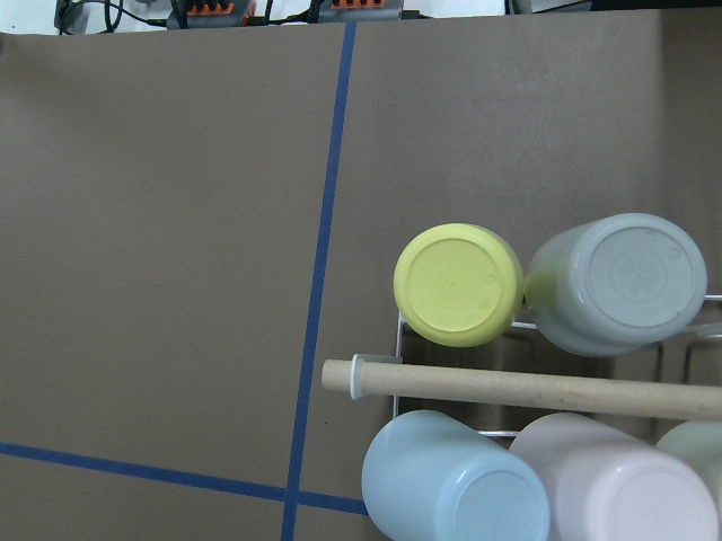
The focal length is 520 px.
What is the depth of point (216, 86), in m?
0.477
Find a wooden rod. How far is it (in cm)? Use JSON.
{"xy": [643, 399], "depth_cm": 20.3}
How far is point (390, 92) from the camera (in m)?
0.441
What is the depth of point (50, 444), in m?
0.443
